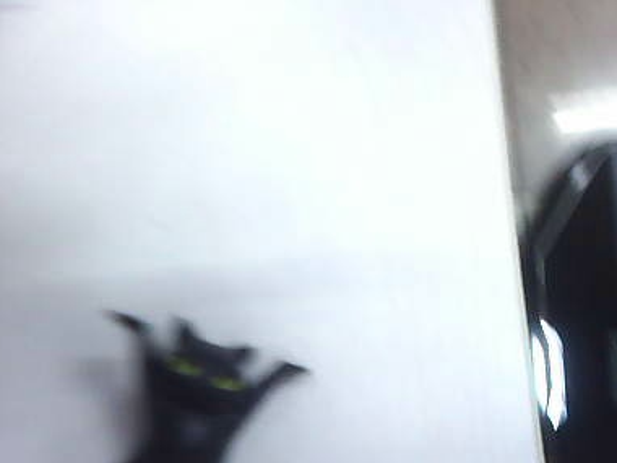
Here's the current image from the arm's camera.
Query: Any idea how far the spot at x=325, y=103 is from the spot at x=122, y=280 (inches)?
Result: 2.4
Query: Determine whether the spot at x=367, y=462 is located at a distance greater than 10 inches from the camera. Return a boolean.
Result: false
Query: How far into the scene is the spot at x=4, y=387, counting from the camera (inches)?
Result: 6.5
Query: Say how far the spot at x=81, y=276 is from the spot at x=271, y=124. Give it in inches.
Result: 2.2
